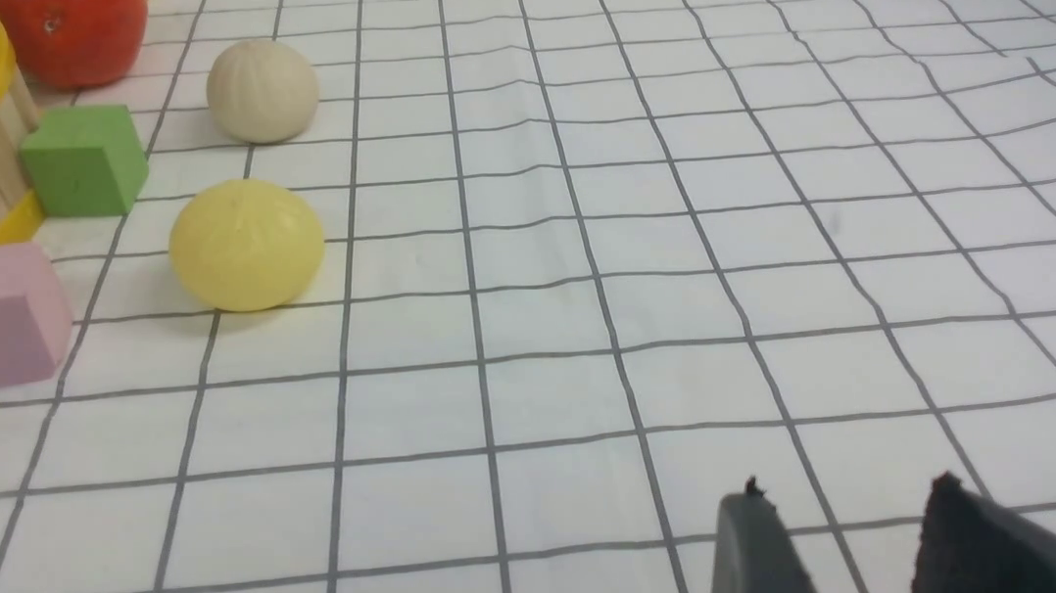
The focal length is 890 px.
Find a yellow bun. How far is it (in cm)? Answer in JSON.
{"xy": [248, 246], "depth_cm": 31.6}
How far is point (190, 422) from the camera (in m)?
0.299
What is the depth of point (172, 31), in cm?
51.9
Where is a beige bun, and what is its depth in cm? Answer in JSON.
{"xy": [263, 90], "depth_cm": 41.1}
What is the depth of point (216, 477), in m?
0.282
